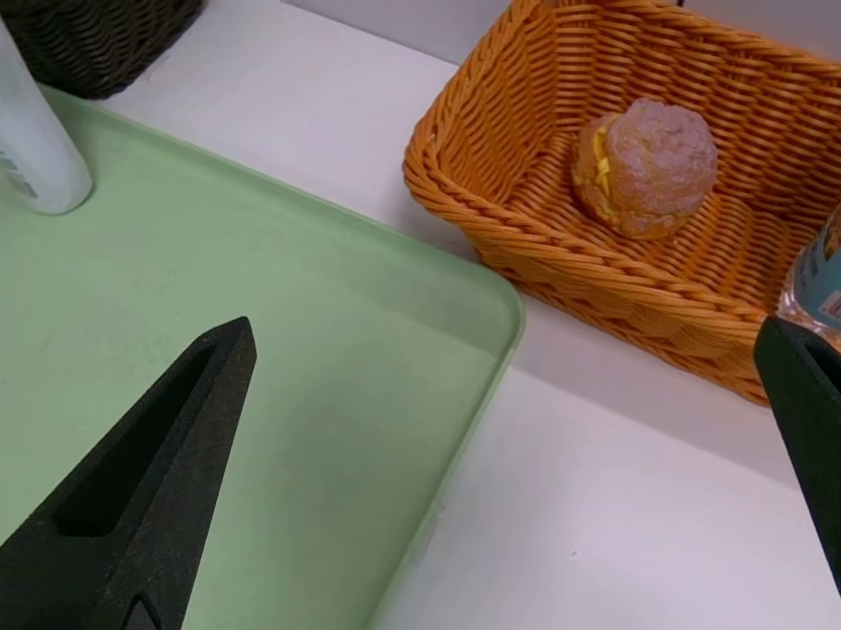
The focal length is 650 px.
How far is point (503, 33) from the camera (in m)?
0.342
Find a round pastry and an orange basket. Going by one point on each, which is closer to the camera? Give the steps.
Round pastry: pixel (644, 172), depth ~ 33.7 cm
Orange basket: pixel (573, 56), depth ~ 38.6 cm
Depths: 33.7 < 38.6
Closer to the camera: round pastry
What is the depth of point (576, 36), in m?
0.378
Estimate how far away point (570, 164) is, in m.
0.401
